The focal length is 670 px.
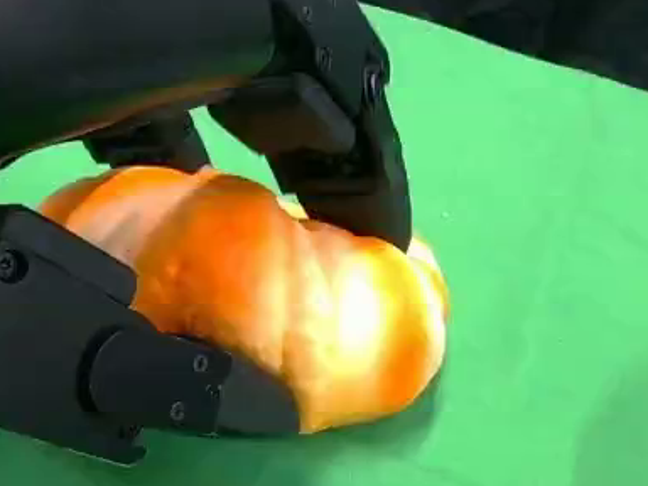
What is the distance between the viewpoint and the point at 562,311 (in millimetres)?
216

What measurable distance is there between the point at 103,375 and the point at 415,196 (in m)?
0.191

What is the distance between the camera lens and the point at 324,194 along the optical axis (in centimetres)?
14.3

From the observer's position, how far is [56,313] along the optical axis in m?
0.088

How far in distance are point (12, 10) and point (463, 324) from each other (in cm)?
16.7

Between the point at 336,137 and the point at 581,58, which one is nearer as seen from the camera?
the point at 336,137

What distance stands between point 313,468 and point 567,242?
0.483ft

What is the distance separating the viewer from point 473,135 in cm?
31.9

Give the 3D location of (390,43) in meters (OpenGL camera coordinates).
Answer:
(0.040, 0.123, -0.412)

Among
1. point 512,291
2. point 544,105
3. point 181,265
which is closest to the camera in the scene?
point 181,265

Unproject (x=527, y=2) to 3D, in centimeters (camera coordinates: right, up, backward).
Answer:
(24.0, 28.6, -80.3)

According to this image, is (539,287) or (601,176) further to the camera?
(601,176)

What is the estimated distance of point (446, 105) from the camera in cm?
34.5

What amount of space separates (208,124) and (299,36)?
0.191 metres

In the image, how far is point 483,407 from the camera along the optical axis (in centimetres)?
17.6

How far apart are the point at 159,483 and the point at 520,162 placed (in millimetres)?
222

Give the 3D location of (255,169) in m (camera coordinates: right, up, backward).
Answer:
(-0.027, 0.029, -0.264)

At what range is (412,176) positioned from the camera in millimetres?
279

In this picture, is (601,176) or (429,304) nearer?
(429,304)

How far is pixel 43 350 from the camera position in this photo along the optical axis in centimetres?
8.6

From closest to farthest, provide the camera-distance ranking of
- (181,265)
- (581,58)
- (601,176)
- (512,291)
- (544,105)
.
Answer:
(181,265) < (512,291) < (601,176) < (544,105) < (581,58)

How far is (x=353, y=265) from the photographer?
0.451 ft

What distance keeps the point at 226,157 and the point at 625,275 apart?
0.510 ft
